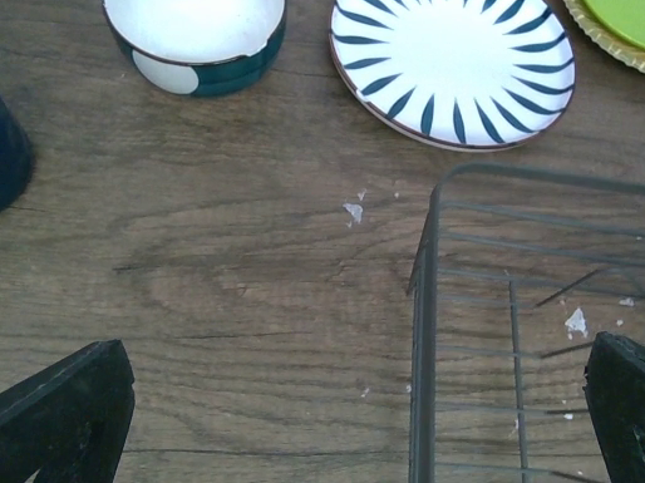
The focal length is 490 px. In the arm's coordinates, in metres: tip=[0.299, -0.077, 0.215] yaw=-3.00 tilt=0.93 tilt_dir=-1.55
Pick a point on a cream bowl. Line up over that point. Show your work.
Cream bowl: at (193, 3)
Where the gripper would land: (305, 418)
Error right in the image ≈ -0.096 m
Error up in the image ≈ 0.277 m
Image right, in the arm's axes = (cos(yaw), sin(yaw)) = (cos(-3.00), sin(-3.00)) = (-0.990, -0.141)
Image up, in the arm's axes = (-sin(yaw), cos(yaw)) = (0.141, -0.990)
Move = error right × image right + error up × image up = -0.096 × (-0.990, -0.141) + 0.277 × (0.141, -0.990) = (0.134, -0.261) m
Target = tip + move = (0.299, -0.077) + (0.134, -0.261) = (0.433, -0.338) m
Length of the move = √(0.134² + (-0.261)²) = 0.293 m
Lined up to begin with (within 0.02 m)? 0.293 ≥ 0.02, so no
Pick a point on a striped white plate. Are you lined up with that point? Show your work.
Striped white plate: at (447, 47)
Where the gripper would land: (305, 418)
Error right in the image ≈ 0.103 m
Error up in the image ≈ 0.275 m
Image right, in the arm's axes = (cos(yaw), sin(yaw)) = (cos(-3.00), sin(-3.00)) = (-0.990, -0.141)
Image up, in the arm's axes = (-sin(yaw), cos(yaw)) = (0.141, -0.990)
Move = error right × image right + error up × image up = 0.103 × (-0.990, -0.141) + 0.275 × (0.141, -0.990) = (-0.063, -0.287) m
Target = tip + move = (0.299, -0.077) + (-0.063, -0.287) = (0.236, -0.364) m
Length of the move = √((-0.063)² + (-0.287)²) = 0.294 m
Lined up (within 0.02 m)? 0.294 ≥ 0.02, so no
